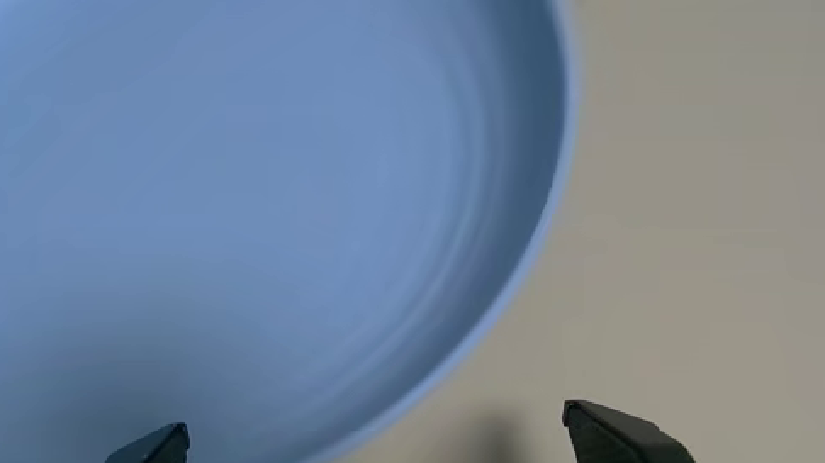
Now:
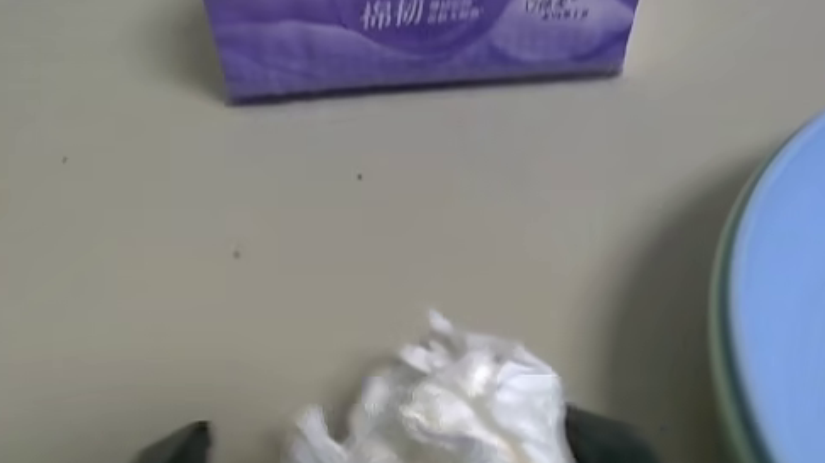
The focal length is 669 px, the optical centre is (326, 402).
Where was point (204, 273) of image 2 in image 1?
out of view
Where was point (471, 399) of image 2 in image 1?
out of view
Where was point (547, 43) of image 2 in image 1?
out of view
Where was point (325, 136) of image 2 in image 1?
out of view
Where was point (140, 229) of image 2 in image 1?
out of view
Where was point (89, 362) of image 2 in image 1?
out of view
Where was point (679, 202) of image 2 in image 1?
out of view
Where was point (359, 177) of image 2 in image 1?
out of view
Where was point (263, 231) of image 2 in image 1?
out of view
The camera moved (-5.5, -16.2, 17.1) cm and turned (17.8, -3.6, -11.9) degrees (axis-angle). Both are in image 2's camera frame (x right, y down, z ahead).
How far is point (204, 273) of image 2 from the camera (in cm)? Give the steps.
Same point in image 1: out of view, so can't triangulate
Estimated depth ≈ 16.2 cm
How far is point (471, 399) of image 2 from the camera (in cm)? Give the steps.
Same point in image 1: out of view, so can't triangulate
Estimated depth ≈ 10.2 cm
